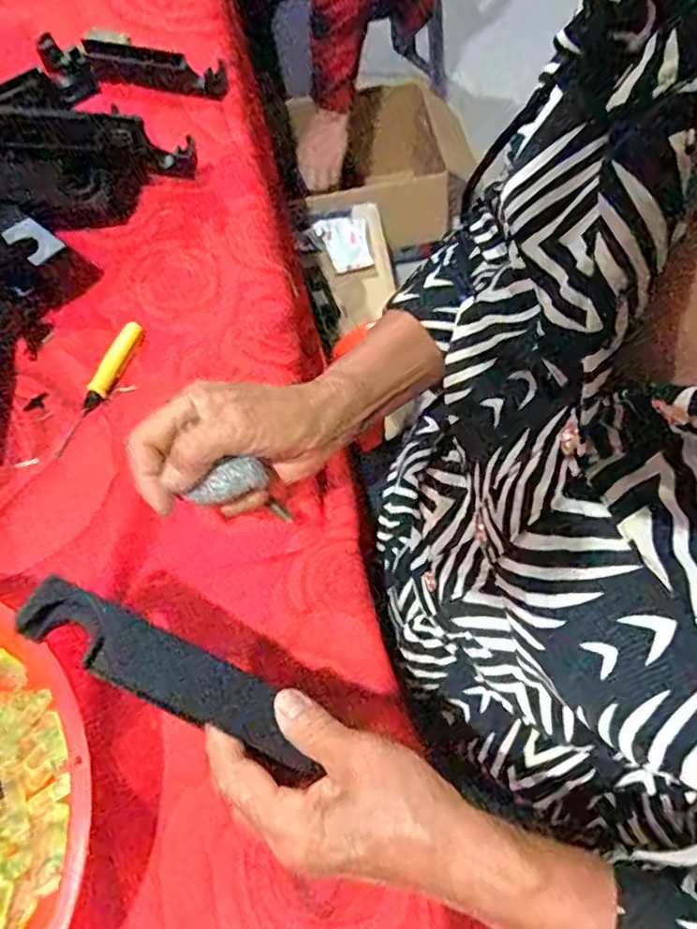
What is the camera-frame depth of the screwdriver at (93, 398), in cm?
48.7
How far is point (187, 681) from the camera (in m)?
0.30
